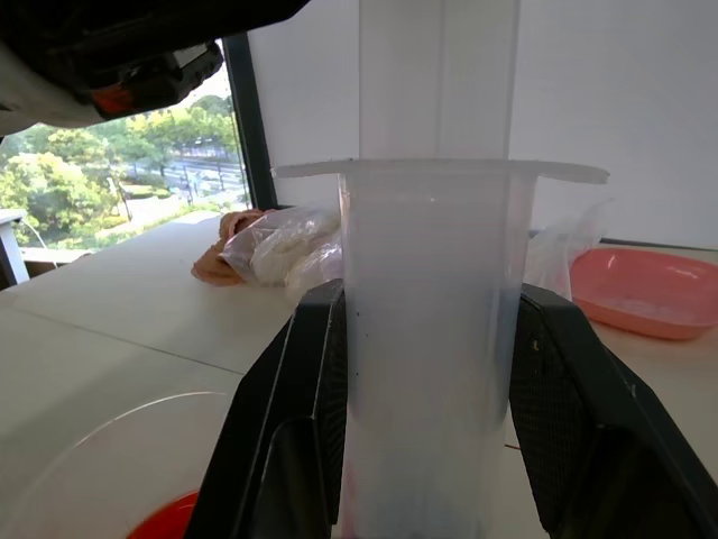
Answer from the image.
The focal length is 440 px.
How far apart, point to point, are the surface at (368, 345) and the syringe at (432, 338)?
1.3 centimeters
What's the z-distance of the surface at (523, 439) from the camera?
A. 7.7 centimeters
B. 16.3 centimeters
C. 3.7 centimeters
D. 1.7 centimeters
A
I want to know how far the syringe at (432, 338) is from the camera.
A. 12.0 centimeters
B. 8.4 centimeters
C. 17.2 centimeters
B
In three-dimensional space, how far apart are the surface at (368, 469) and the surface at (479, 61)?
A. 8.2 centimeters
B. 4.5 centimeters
A
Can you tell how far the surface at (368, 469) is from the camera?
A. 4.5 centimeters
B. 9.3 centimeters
B
